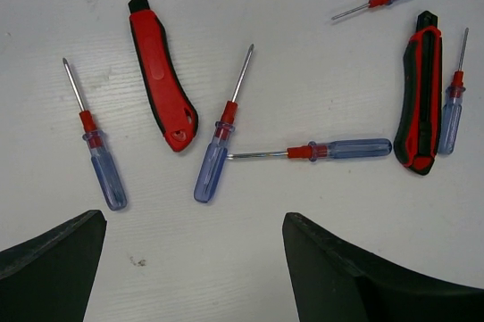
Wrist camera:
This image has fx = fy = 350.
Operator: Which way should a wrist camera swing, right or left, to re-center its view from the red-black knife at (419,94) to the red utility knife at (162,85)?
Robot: Left.
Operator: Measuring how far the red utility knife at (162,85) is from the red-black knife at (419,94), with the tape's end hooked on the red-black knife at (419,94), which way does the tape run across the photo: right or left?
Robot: Left.
